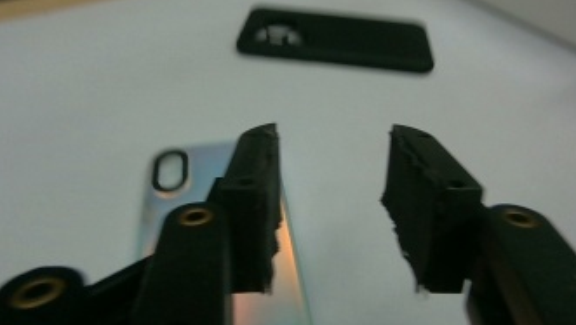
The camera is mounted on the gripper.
shallower of the point at column 479, row 72 and the point at column 101, row 209:
the point at column 101, row 209
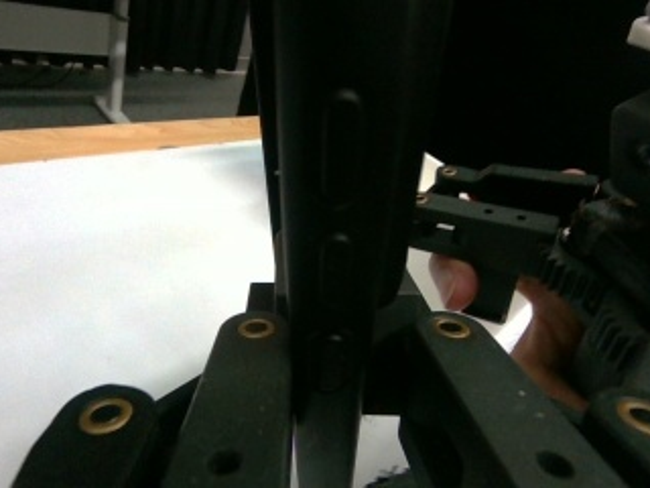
shallower of the point at column 208, row 147 and the point at column 70, row 157:
the point at column 70, row 157
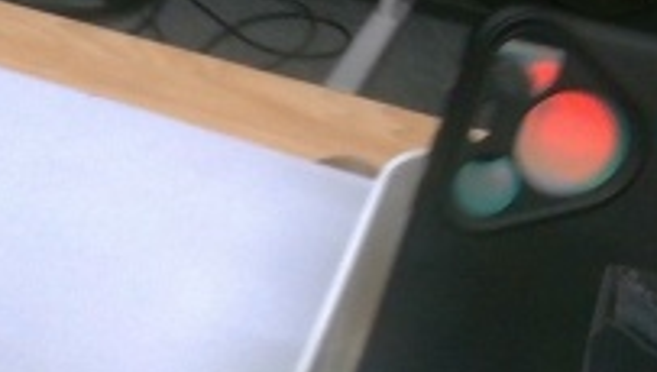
shallower of the point at column 27, row 244 and the point at column 561, row 46:
the point at column 561, row 46
